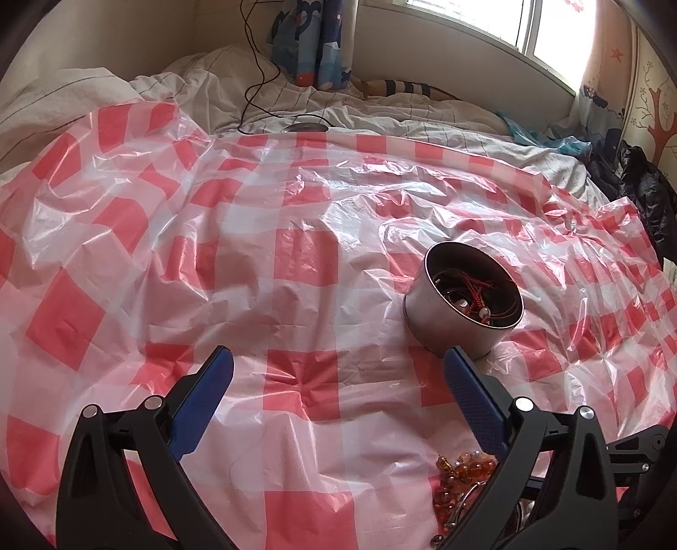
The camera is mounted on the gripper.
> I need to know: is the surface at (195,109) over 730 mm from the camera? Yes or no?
no
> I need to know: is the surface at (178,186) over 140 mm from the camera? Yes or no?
yes
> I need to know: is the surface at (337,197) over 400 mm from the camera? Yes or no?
no
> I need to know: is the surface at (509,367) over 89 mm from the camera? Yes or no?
yes
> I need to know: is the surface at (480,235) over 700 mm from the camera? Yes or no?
no
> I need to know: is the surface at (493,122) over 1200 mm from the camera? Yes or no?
no
